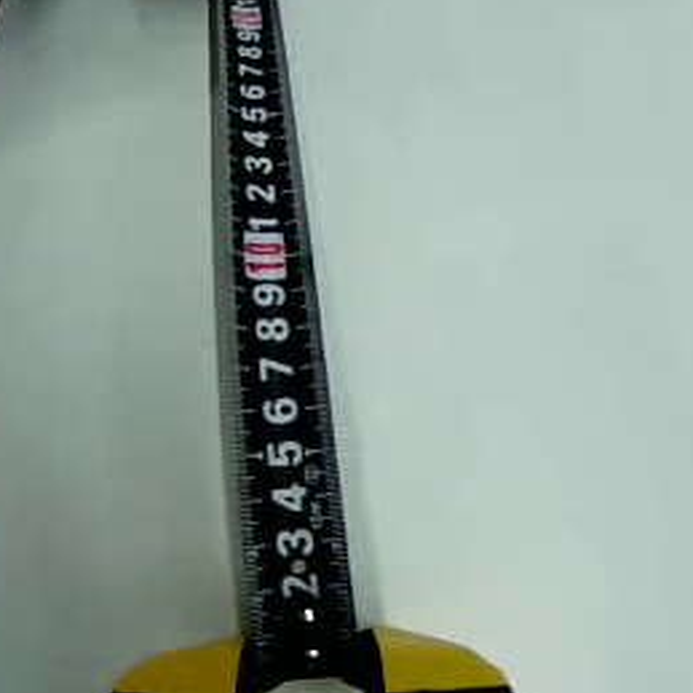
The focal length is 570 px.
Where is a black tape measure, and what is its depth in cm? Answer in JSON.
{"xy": [295, 576], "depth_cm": 11.3}
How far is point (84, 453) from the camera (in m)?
0.14
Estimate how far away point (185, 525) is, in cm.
13.4
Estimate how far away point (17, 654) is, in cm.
12.5
